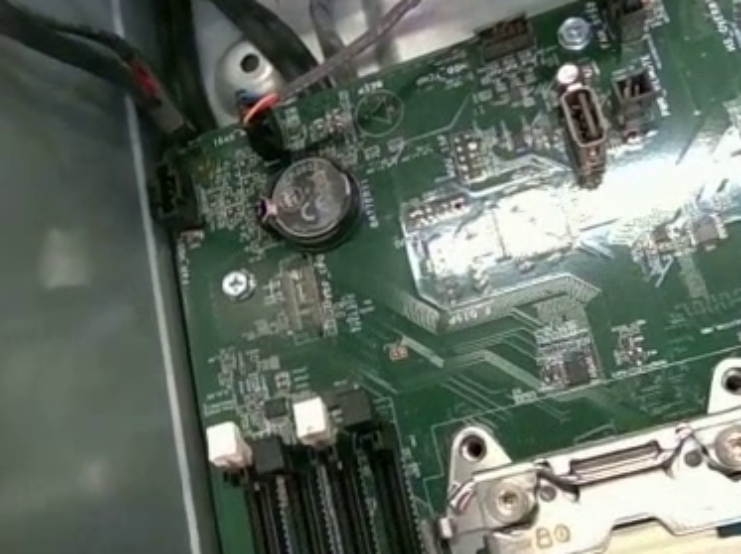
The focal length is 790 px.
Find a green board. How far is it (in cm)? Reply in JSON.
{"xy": [535, 306], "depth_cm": 17.4}
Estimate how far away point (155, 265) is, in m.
0.194
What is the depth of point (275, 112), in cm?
20.2
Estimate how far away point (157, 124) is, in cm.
20.2
